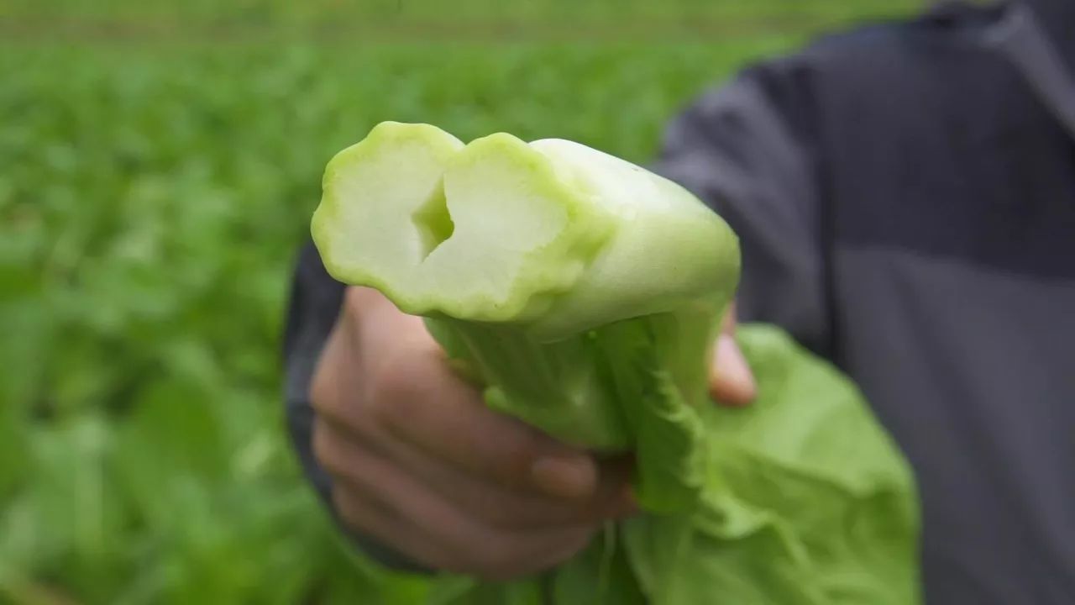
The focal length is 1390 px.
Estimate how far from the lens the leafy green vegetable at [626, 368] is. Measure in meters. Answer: It's 0.372 meters away.
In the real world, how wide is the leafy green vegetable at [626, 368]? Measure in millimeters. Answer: Somewhere near 121 millimeters.
